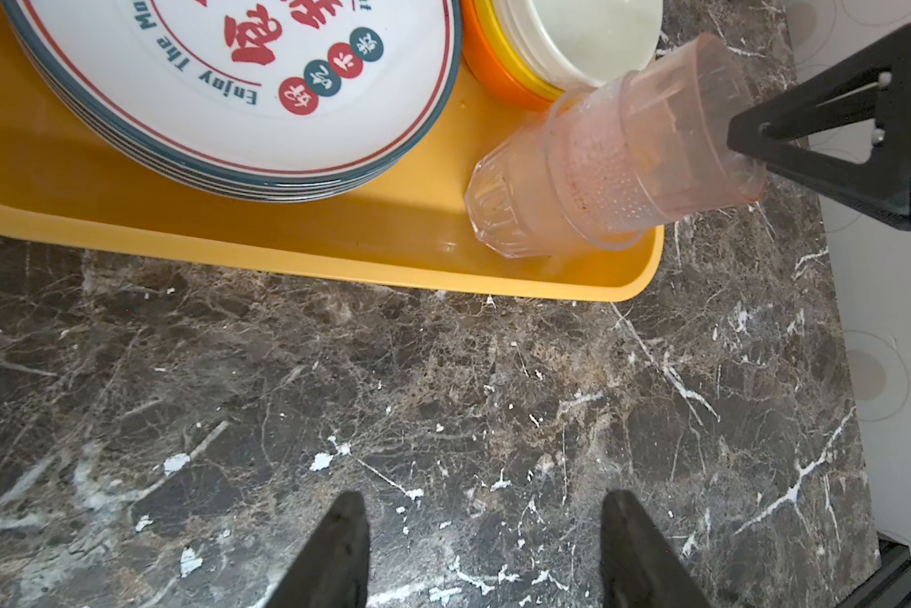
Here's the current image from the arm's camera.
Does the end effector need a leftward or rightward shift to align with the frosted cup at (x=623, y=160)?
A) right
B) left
A)
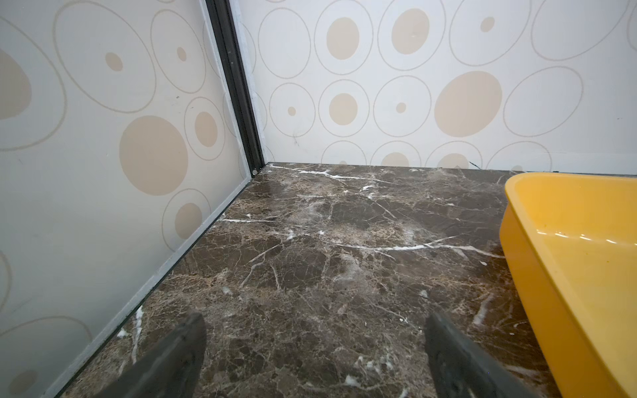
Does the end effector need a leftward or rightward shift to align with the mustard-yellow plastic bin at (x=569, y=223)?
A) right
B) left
A)
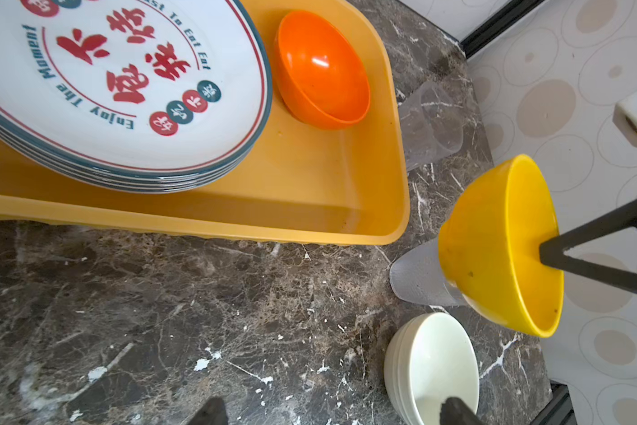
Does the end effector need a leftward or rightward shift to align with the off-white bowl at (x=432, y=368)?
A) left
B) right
B)
